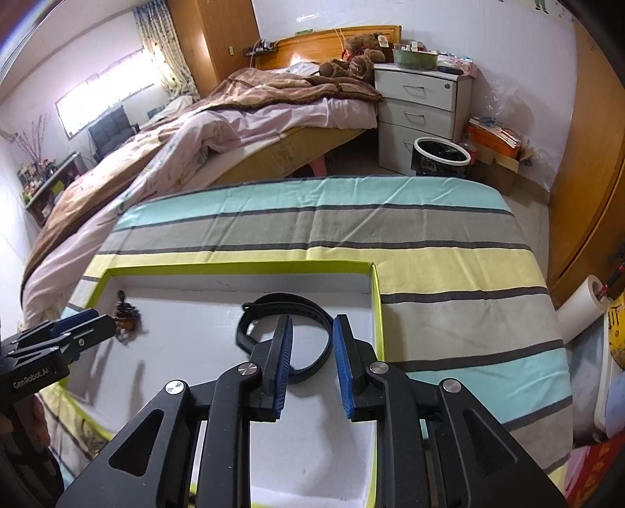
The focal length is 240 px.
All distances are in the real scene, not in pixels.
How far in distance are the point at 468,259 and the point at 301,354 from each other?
0.155 meters

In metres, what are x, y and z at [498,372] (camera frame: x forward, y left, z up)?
(0.112, -0.126, -0.074)

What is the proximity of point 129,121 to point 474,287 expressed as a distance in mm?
2994

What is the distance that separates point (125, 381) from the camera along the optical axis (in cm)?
14.4

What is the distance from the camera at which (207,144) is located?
24.64 inches

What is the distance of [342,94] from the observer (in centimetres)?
84.6

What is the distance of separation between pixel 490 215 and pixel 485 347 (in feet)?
0.484

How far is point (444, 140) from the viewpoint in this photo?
0.834 m

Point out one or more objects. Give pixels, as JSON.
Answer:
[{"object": "black band", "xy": [286, 306]}]

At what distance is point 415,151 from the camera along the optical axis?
0.810 meters

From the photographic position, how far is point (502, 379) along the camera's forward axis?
4.23 inches

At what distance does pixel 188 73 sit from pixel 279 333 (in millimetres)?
2937

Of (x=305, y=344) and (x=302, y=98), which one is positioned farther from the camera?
(x=302, y=98)

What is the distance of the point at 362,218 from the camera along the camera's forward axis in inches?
8.73

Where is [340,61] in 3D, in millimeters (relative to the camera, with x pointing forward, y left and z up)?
(937, -156, 1065)

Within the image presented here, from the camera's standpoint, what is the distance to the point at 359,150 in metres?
1.271

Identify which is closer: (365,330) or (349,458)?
(349,458)

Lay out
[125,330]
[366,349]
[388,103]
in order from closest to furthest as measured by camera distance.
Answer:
[366,349], [125,330], [388,103]
